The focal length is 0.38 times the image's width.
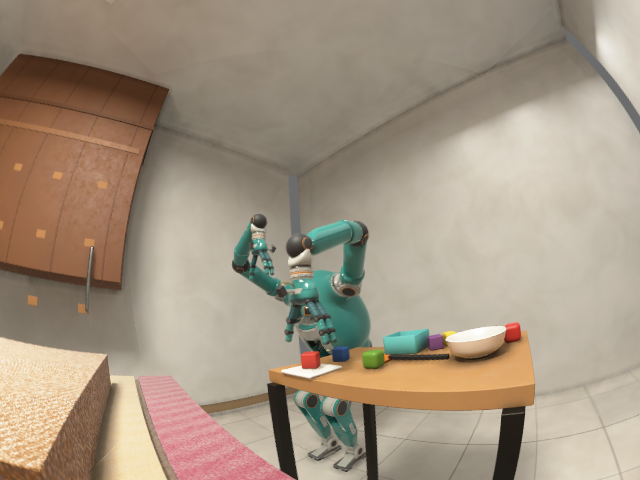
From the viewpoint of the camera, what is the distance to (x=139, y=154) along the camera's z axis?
4.244 feet

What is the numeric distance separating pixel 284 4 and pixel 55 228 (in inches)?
77.62

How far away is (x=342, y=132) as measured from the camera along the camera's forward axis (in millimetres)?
2451

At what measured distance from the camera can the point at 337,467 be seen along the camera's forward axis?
87.9 centimetres

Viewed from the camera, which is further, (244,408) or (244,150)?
(244,150)

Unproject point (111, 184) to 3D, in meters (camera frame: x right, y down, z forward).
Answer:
(-1.319, -0.351, 1.120)

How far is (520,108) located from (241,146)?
2778mm

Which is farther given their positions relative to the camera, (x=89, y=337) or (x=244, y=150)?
(x=244, y=150)

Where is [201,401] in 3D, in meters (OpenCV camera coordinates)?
(-0.985, 1.343, 1.552)

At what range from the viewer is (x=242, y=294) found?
85.46 inches

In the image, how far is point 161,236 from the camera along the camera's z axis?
1751mm

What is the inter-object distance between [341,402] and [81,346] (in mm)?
1809

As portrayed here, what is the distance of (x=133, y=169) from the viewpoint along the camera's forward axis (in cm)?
124.9

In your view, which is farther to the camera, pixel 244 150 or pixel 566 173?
pixel 244 150

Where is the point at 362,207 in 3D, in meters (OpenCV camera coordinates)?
(0.424, -0.324, 2.394)

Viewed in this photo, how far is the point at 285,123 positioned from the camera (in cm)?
224.1

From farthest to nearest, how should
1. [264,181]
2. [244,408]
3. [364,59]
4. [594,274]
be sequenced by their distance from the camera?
[264,181]
[244,408]
[364,59]
[594,274]

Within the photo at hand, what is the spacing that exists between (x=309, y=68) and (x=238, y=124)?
0.925 meters

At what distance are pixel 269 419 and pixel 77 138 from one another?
2548mm

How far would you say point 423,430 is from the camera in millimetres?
1141

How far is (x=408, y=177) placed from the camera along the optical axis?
206.0cm

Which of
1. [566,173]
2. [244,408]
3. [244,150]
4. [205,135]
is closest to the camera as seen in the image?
[566,173]

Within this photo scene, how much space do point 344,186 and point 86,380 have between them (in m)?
2.603
